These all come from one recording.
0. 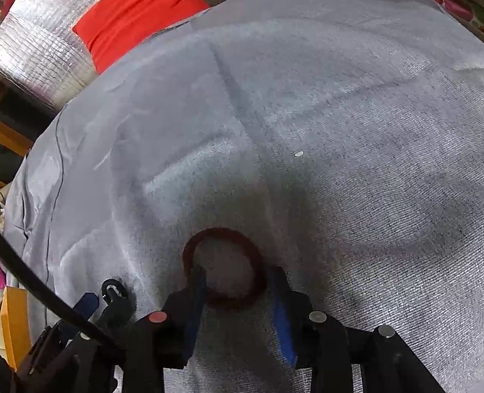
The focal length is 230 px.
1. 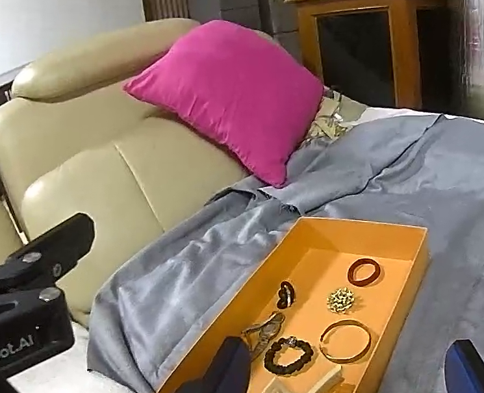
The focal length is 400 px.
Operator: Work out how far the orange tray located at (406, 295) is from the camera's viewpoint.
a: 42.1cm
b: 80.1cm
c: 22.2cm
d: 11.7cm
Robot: a: 42.1cm
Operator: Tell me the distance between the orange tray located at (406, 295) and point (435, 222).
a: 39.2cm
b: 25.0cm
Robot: b: 25.0cm
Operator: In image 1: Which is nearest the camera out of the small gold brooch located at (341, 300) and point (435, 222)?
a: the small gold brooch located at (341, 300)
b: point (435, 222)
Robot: a: the small gold brooch located at (341, 300)
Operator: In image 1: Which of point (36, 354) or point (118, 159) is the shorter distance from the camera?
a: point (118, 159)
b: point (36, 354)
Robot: b: point (36, 354)
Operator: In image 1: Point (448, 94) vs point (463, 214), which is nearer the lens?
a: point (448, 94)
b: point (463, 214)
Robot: b: point (463, 214)
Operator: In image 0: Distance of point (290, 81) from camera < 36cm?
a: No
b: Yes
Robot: b: Yes
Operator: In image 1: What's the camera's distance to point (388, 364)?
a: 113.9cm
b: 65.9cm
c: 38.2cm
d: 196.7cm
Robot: c: 38.2cm
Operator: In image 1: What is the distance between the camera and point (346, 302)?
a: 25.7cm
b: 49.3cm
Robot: b: 49.3cm
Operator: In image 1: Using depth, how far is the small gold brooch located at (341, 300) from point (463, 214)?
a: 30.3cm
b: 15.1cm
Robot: a: 30.3cm
